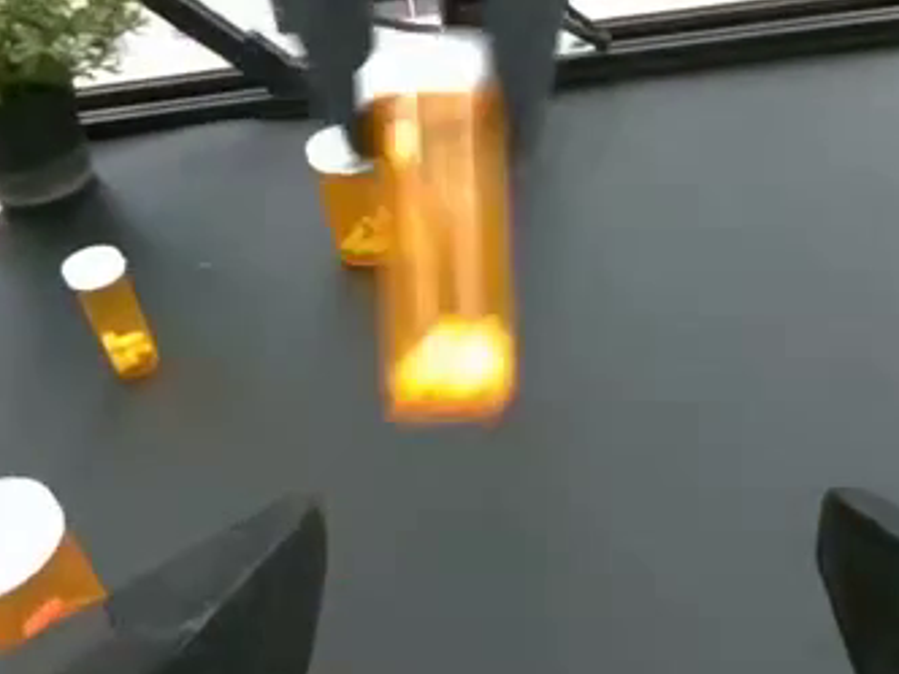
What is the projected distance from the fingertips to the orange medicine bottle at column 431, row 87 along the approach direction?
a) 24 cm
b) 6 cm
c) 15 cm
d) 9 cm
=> b
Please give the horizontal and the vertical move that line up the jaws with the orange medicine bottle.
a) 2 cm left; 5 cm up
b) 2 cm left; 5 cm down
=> a
